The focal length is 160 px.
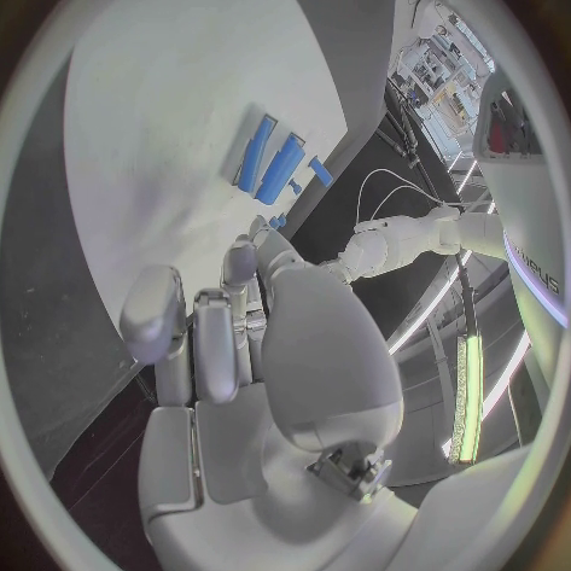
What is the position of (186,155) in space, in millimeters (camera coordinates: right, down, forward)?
(-63, -68, 81)

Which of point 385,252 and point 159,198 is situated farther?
point 385,252

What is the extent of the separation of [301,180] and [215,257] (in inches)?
7.55

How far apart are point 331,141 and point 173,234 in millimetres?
295

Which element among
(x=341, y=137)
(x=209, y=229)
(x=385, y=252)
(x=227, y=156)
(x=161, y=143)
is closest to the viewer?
(x=161, y=143)

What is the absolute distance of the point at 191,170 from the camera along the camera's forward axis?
0.09m

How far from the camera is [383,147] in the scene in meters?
0.56

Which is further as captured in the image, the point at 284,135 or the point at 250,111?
the point at 284,135

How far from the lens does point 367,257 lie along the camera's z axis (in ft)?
1.17

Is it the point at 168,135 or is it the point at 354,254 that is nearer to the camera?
the point at 168,135

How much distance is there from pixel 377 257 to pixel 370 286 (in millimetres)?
710

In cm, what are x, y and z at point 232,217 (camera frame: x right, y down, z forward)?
(-6.8, -7.0, 19.6)

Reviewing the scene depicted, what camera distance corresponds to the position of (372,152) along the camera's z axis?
0.58 m

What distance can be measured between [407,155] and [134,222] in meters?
0.88

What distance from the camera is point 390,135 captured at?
519 mm

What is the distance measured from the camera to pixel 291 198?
327 mm

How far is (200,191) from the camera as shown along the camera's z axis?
0.385 feet

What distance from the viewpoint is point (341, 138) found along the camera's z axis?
0.28 meters

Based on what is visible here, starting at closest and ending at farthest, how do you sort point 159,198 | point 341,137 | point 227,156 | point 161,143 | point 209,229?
1. point 161,143
2. point 159,198
3. point 227,156
4. point 209,229
5. point 341,137

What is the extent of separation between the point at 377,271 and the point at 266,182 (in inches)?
12.69

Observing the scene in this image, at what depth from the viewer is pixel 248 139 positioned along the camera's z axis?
106 millimetres

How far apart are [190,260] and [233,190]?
3.44 inches

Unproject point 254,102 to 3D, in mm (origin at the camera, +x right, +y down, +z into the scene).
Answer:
(-22, -106, 88)
